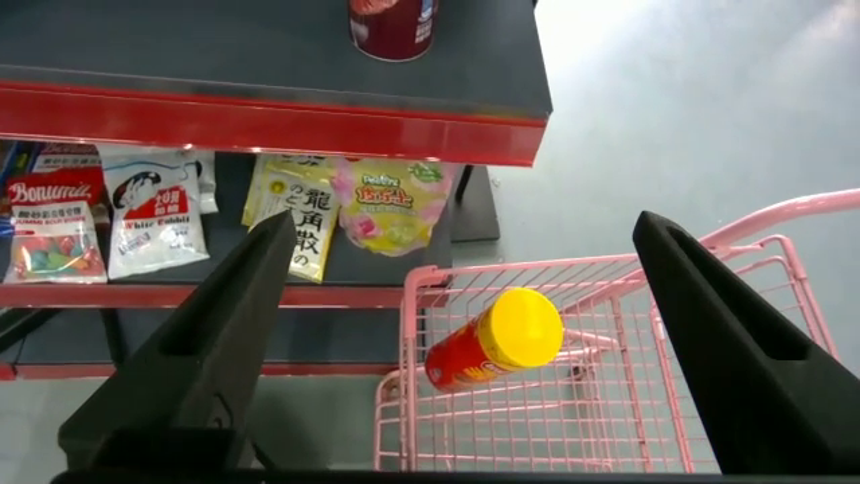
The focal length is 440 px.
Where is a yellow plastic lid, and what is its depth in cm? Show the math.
Location: (527, 327)
Opposite edges: (514, 289), (539, 366)
Size in pixels = sqrt((539 - 514)**2 + (366 - 289)**2) = 81 px
Real size ~ 6.7 cm
Distance from the camera = focal length * real size / size in pixels = 440 * 6.7 / 81 = 36.4 cm
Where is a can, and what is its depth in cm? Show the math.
Location: (390, 22)
Opposite edges: (351, 30), (433, 30)
Size in pixels = 433 - 351 = 82 px
Real size ~ 6.0 cm
Distance from the camera = focal length * real size / size in pixels = 440 * 6.0 / 82 = 32.2 cm
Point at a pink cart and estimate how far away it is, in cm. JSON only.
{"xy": [593, 414], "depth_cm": 112.7}
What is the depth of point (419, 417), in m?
0.992
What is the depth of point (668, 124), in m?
1.637
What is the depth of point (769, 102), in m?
1.754
